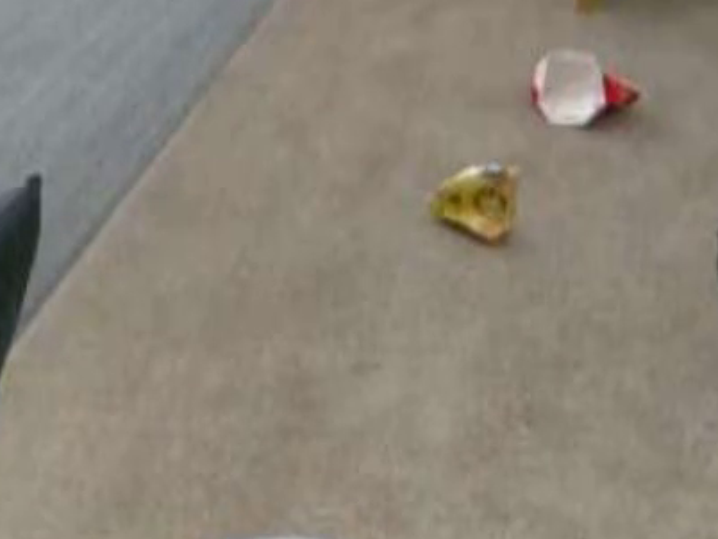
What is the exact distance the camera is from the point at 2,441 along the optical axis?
2.516 feet

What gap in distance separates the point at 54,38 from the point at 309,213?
28.45 inches

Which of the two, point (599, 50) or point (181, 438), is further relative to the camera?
point (599, 50)

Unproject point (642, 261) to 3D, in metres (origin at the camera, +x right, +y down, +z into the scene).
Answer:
(0.300, -0.007, 0.942)

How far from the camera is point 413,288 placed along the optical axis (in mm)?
921

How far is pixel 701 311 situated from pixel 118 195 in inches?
26.88

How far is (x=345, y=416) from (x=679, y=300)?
35.8 centimetres

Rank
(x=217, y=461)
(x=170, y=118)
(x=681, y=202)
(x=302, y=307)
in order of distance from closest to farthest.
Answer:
(x=217, y=461) < (x=302, y=307) < (x=681, y=202) < (x=170, y=118)

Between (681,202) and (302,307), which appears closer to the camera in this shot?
(302,307)

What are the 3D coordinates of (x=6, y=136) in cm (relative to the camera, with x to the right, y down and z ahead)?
(-50.5, -14.4, 123.0)

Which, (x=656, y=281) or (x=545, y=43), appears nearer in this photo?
(x=656, y=281)

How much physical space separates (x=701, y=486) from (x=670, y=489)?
0.97 inches

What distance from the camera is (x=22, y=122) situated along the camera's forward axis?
4.162 ft

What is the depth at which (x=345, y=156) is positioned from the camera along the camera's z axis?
3.763ft

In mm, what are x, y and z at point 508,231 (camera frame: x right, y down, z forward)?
(167, -33, 988)

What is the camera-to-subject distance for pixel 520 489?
711 millimetres

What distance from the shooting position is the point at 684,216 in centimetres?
100.7

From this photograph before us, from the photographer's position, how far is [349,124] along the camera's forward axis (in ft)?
3.97

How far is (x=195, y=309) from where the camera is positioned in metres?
0.91

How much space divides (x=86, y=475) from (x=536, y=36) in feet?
3.14

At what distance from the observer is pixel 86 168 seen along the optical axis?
3.785ft

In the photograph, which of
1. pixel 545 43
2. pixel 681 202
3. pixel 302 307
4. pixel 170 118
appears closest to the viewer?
pixel 302 307

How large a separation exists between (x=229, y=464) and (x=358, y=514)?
119 mm
